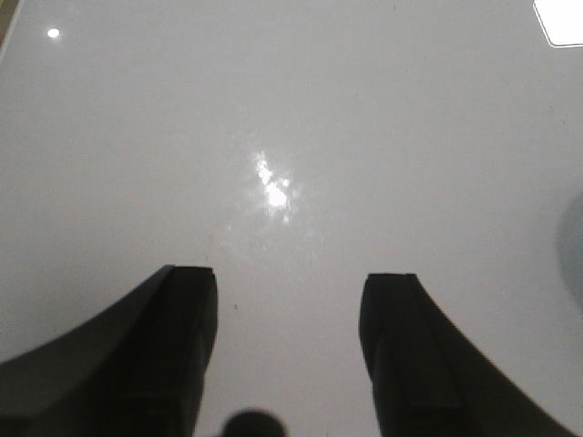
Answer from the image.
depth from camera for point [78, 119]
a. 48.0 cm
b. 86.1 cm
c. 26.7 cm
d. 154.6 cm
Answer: a.
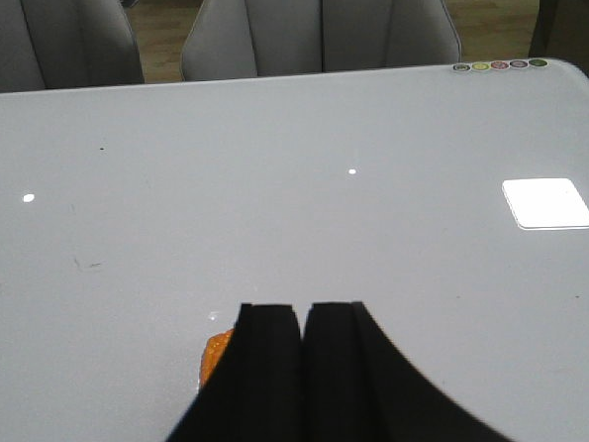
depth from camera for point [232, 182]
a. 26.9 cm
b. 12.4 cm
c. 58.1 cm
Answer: c.
